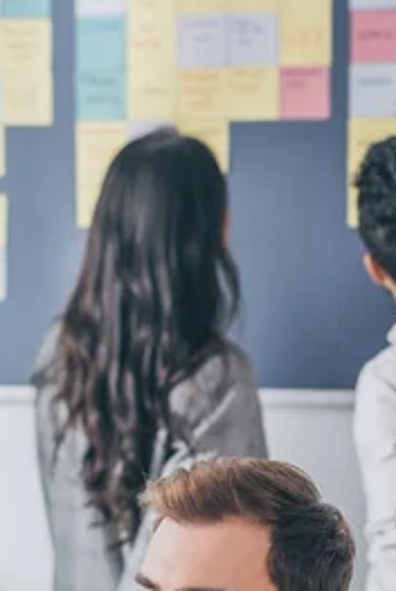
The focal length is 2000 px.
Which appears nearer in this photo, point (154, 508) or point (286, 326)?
point (154, 508)

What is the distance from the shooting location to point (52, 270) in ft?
11.5

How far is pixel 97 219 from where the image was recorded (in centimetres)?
326

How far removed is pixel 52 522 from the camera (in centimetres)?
331

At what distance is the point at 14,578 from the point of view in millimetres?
3518

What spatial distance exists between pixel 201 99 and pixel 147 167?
0.24 metres

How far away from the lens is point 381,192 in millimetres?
3177

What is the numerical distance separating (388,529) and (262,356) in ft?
1.70

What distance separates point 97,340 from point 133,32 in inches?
22.1

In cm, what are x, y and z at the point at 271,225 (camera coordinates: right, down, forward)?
(12, -12, 340)

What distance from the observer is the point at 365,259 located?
3.34m

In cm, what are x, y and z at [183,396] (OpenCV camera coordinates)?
(-2, 16, 316)

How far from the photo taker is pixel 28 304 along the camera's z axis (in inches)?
138

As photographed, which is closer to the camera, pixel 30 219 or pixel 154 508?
pixel 154 508

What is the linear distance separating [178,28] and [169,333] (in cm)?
58

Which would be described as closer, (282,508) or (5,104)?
(282,508)

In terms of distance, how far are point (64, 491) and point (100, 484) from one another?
3.5 inches

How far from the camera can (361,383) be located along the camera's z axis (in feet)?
10.2

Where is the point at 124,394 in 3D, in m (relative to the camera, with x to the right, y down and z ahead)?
(-0.12, 0.16, 3.17)

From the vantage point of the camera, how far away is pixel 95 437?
3.19 m

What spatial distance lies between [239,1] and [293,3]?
9cm
